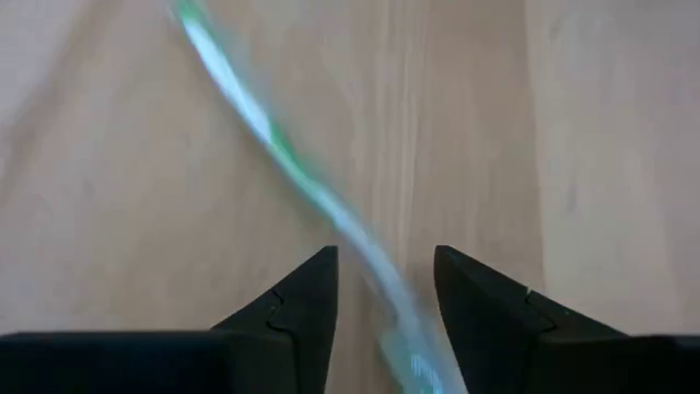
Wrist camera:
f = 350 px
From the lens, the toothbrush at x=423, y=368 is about 4 inches away.
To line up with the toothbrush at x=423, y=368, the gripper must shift right.
